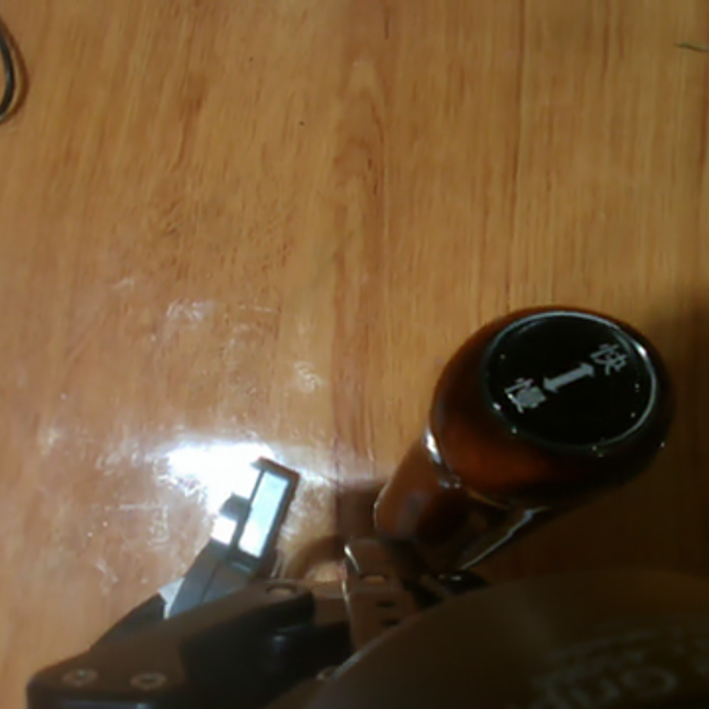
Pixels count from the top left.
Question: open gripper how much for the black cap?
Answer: Around 3.4 centimetres across.

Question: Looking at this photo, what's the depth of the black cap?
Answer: Depth: 17.3 centimetres.

